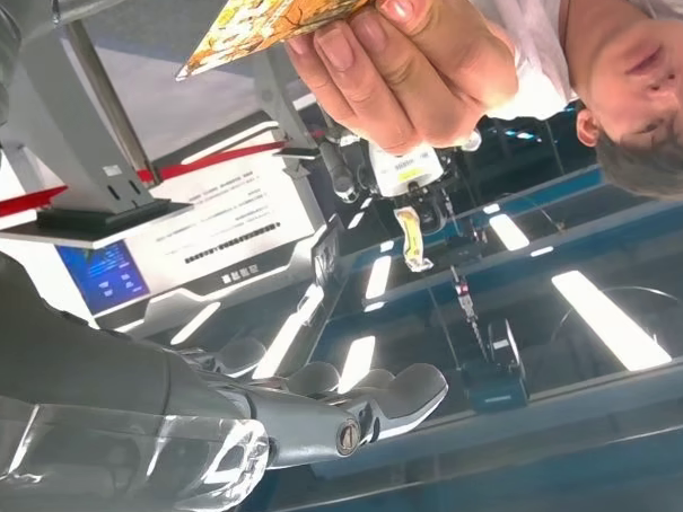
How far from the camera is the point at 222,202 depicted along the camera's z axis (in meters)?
7.87

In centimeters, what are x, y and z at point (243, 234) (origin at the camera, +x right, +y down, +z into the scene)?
(-162.6, -36.3, 800.3)

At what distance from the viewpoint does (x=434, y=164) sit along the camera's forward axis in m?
2.08

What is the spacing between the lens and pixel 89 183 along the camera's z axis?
1264 mm

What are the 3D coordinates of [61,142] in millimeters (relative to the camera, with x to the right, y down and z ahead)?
(-727, -295, 1232)

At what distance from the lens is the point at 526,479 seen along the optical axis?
6.698ft

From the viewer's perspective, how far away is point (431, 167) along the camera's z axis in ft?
6.84

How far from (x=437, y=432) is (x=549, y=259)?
8.082ft

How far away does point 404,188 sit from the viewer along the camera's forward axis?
7.106 feet

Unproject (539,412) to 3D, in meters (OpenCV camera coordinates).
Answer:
(0.953, 0.756, 2.364)

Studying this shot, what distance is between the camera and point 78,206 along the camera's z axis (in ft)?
4.25

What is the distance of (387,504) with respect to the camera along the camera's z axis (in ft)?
7.22

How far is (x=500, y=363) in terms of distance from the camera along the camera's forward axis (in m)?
2.23
